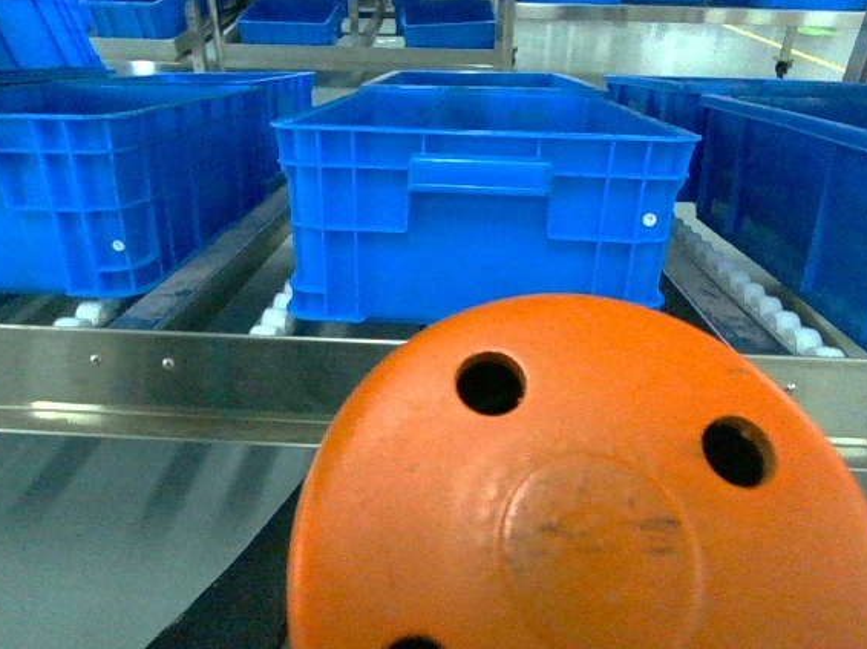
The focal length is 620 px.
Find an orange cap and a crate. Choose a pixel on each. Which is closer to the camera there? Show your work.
Orange cap: at (564, 472), depth ≈ 7.2 cm
Crate: at (441, 201), depth ≈ 46.3 cm
Comparison: 7.2 < 46.3
Closer to the camera: orange cap
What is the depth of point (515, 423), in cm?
7.6
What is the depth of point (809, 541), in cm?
6.8
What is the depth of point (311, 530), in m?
0.071
